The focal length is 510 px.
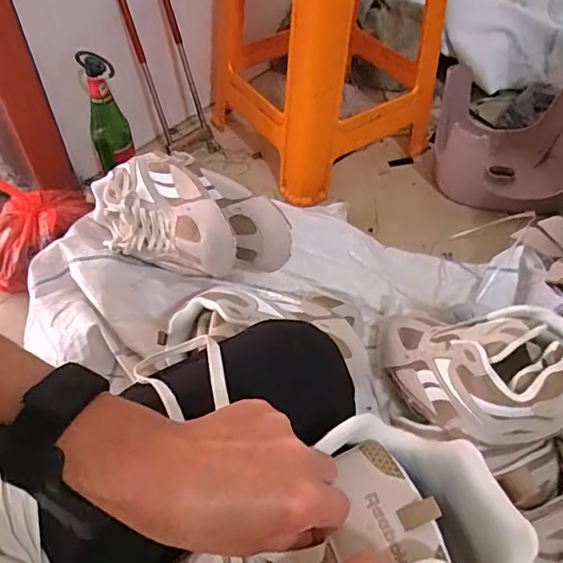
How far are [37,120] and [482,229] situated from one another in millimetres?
879

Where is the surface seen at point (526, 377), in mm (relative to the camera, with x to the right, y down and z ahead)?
(248, 97, 534)

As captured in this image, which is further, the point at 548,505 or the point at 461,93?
the point at 461,93

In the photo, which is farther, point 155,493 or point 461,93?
point 461,93

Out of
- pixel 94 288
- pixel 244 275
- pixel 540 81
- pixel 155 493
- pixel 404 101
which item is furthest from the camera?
pixel 540 81

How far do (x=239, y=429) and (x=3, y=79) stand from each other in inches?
36.30

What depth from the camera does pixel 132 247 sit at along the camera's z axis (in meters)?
0.702

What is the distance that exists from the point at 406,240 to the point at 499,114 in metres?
0.467

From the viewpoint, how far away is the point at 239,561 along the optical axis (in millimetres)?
291

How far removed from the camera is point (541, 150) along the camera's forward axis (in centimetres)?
107.6

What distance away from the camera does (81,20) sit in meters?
0.819

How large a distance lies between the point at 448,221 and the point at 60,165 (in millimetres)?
778

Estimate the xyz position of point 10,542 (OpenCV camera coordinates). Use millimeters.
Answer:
(-157, 151, 295)

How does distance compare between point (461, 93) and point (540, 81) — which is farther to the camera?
point (540, 81)

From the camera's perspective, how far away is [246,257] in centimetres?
67.9

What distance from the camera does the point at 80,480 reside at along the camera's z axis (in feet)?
0.715

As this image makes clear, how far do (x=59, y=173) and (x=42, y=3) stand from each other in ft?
1.128

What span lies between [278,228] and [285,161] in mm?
366

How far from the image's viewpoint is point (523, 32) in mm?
1178

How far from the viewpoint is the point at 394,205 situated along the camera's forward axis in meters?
1.017

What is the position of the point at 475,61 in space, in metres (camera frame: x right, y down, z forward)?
(0.445, -0.509, 1.167)

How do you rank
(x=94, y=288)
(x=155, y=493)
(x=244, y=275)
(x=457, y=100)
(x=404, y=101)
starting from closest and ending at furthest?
(x=155, y=493), (x=94, y=288), (x=244, y=275), (x=404, y=101), (x=457, y=100)

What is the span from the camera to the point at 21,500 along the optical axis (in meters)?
0.302
